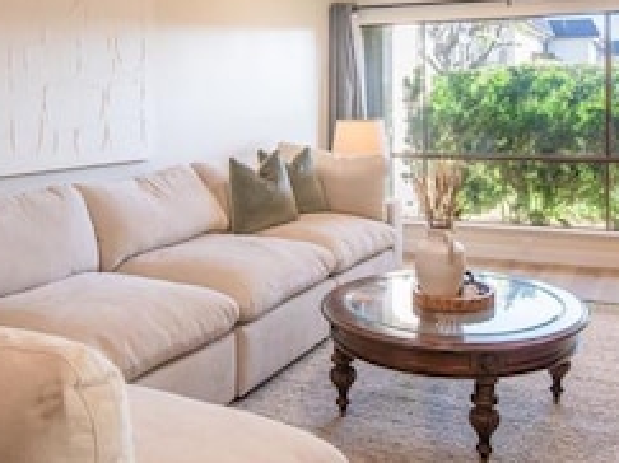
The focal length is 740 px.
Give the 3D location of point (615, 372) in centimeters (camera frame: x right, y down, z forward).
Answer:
(142, 65, 335)

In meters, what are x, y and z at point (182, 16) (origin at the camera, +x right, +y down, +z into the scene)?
(-0.76, -1.31, 4.45)

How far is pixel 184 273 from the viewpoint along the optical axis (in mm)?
3328

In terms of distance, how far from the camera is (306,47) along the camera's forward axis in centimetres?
588

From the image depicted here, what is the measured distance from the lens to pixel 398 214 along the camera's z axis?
4.89 metres

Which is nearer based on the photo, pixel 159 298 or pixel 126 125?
pixel 159 298

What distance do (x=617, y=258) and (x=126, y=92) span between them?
12.5 feet

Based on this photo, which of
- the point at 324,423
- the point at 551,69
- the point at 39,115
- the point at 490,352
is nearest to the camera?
the point at 490,352

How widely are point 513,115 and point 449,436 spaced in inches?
147

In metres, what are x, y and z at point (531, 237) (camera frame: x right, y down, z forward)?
(1.81, 0.04, 5.85)

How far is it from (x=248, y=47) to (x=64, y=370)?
4.46 meters

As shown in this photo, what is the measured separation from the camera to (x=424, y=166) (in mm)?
6263

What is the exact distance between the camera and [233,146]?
5.05 meters

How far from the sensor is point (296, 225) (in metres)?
4.29

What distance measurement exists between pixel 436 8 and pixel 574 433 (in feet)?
13.1

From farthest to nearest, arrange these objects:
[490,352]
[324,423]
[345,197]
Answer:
[345,197] > [324,423] > [490,352]

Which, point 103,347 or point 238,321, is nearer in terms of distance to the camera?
point 103,347

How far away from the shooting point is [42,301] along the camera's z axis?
2.83 metres

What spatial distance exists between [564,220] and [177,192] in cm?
330

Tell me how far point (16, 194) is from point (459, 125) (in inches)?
151

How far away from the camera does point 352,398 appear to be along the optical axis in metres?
3.21

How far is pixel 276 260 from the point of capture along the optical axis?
353cm

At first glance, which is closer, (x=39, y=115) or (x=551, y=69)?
(x=39, y=115)
